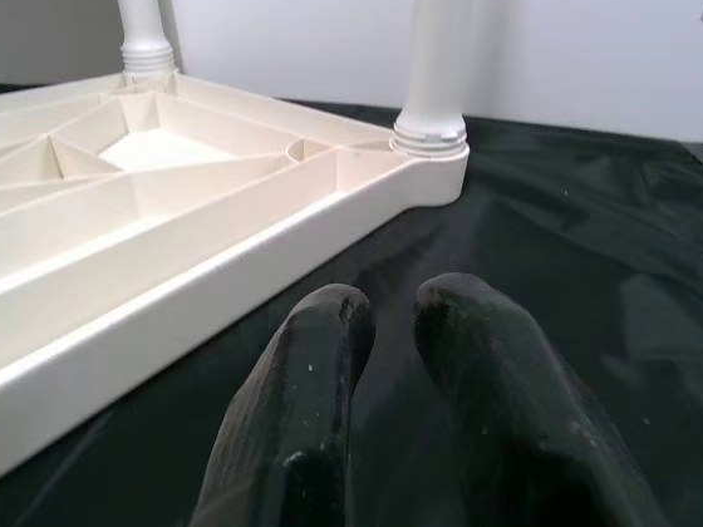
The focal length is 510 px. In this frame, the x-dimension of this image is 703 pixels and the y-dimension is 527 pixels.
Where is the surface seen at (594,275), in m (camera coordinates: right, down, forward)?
(0.123, 0.006, 0.259)

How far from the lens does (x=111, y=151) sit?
1.301ft

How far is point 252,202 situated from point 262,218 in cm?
1.2

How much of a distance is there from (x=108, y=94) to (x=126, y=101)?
0.63 inches

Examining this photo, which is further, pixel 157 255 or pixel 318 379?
pixel 157 255

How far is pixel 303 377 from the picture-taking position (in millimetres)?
65

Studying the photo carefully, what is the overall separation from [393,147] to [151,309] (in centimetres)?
18.2

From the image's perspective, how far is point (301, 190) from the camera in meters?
0.29

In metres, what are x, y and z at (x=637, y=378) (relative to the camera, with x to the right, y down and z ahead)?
(0.111, 0.045, 0.200)

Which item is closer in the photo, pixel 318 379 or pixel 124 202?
pixel 318 379

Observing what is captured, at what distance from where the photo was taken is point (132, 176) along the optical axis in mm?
304

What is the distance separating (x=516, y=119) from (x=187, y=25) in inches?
13.93

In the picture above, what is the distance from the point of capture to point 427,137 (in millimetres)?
297

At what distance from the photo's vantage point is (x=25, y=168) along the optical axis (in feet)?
1.02

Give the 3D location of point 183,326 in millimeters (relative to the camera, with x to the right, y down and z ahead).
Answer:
(-66, 25, 202)

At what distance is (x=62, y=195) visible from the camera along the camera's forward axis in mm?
264

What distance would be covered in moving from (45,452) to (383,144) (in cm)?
23.5

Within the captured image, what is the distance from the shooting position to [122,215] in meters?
0.30

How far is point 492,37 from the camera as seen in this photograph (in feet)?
1.46

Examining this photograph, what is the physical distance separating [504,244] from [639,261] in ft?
0.23

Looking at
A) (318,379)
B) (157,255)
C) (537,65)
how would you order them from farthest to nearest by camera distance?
(537,65)
(157,255)
(318,379)

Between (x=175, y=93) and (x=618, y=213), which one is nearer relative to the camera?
(x=618, y=213)

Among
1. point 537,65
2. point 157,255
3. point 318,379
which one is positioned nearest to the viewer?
point 318,379
